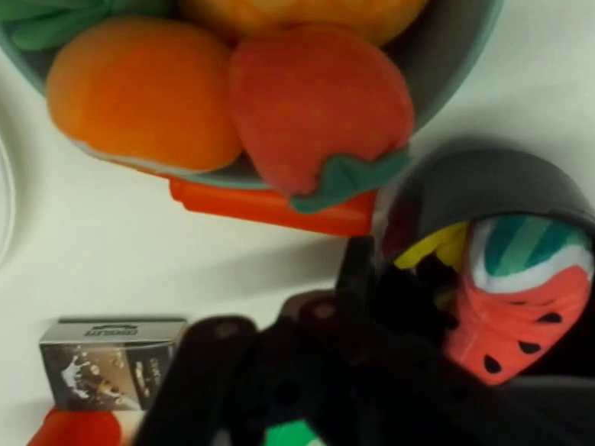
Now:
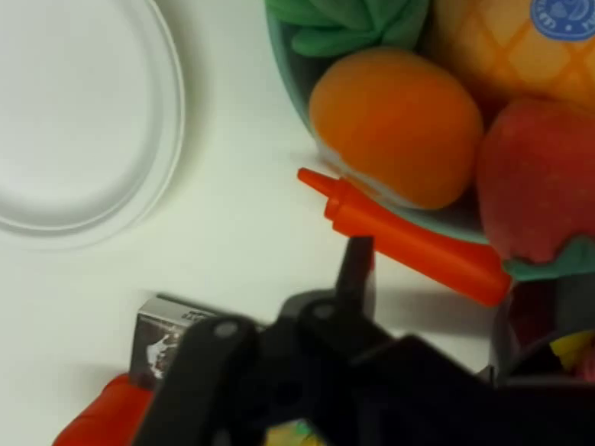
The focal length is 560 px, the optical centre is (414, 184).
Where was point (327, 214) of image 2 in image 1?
[174, 197]
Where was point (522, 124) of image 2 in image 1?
[249, 61]
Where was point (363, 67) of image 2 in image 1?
[82, 46]
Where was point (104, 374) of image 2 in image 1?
[40, 407]
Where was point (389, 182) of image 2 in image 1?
[149, 156]
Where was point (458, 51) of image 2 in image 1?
[198, 0]
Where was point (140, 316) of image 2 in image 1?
[43, 346]
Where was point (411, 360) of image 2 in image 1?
on the gripper
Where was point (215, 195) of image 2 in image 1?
[72, 209]
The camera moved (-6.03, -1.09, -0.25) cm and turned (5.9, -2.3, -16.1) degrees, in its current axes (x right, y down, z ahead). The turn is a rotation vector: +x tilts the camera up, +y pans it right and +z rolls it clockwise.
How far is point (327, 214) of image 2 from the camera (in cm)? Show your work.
Same point in image 1: (174, 197)
Lens distortion: small
Corrected for the turn = (174, 197) rotated by (-5.9, 2.3, 16.1) degrees = (197, 190)
Parallax in x = 197 − 327 = -130 px
Pixels from centre = 197 − 414 = -217 px
Depth = (focal length × move right − pixels from centre × move ahead) / parallax = (560 × (-6.03) − (-217) × (-0.25)) / (-130) = (-3376.8 − 54.25) / (-130) = -3431.05 / (-130) = 26.4 cm
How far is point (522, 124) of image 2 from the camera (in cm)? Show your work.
Same point in image 1: (249, 61)
Lens distortion: small
Corrected for the turn = (249, 61) rotated by (-5.9, 2.3, 16.1) degrees = (307, 84)
Parallax in x = 307 − 522 = -215 px
Pixels from centre = 307 − 414 = -107 px
Depth = (focal length × move right − pixels from centre × move ahead) / parallax = (560 × (-6.03) − (-107) × (-0.25)) / (-215) = (-3376.8 − 26.75) / (-215) = -3403.55 / (-215) = 15.8 cm
